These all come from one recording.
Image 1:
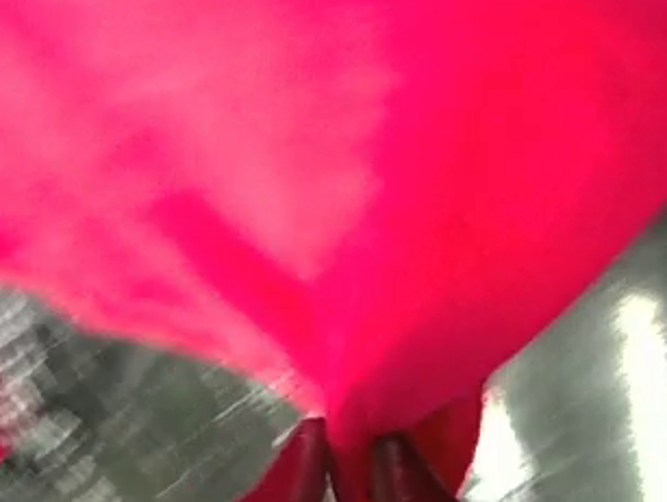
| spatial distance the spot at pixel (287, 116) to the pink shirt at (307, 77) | 1 cm. |
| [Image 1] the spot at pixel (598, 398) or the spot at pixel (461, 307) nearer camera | The spot at pixel (461, 307). |
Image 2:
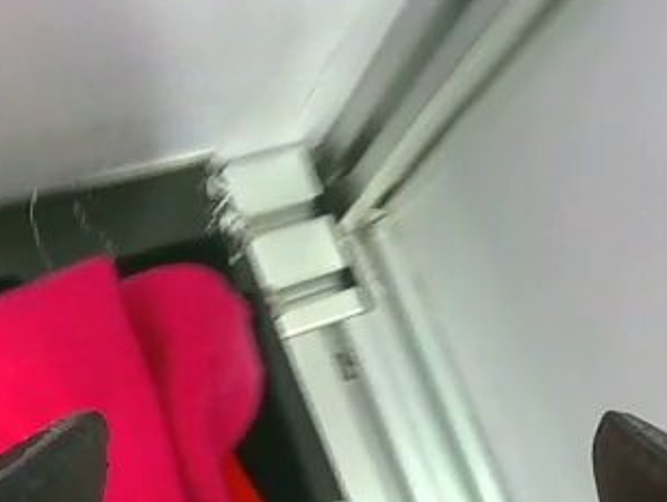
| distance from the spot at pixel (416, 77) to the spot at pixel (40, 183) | 13 cm. |
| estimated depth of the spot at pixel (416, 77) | 28 cm. |
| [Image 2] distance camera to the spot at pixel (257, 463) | 27 cm. |
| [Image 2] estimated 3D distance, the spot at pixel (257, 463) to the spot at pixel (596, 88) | 15 cm. |
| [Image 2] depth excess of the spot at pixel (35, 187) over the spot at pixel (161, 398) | 8 cm. |
